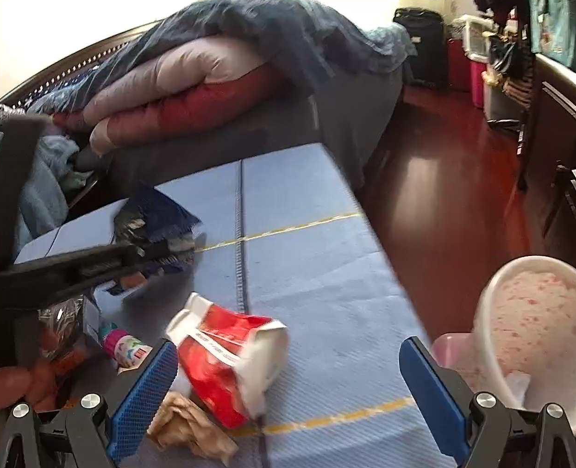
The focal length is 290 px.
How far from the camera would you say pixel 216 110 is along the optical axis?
0.406 metres

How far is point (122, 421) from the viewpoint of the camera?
55mm

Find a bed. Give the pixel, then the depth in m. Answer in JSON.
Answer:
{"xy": [337, 127], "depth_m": 0.646}

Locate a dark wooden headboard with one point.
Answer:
(74, 67)

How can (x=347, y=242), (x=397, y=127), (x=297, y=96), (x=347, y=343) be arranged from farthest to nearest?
(x=397, y=127) > (x=297, y=96) > (x=347, y=242) > (x=347, y=343)

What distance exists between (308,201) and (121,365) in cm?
21.7

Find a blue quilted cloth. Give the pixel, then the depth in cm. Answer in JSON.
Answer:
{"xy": [315, 276], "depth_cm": 20.1}

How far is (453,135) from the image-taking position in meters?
1.381

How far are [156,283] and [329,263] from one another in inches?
5.82

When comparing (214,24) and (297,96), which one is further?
(297,96)

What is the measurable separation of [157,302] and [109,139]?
57.0cm

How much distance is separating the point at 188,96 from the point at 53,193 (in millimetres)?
454

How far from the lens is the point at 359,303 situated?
0.582 ft

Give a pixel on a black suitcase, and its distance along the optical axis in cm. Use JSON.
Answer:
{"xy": [421, 39], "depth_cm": 177.5}

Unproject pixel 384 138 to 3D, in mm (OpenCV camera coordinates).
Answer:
(513, -521, 1408)

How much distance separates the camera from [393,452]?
105mm

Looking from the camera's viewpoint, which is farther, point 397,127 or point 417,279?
point 397,127

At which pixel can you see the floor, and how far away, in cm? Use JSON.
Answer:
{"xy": [444, 184], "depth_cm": 107.2}

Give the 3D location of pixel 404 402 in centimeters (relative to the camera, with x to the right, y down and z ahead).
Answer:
(6.4, 9.0, 12.4)

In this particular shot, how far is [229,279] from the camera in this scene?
21.3cm

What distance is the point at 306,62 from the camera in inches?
14.50

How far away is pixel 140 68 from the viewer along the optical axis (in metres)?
0.431
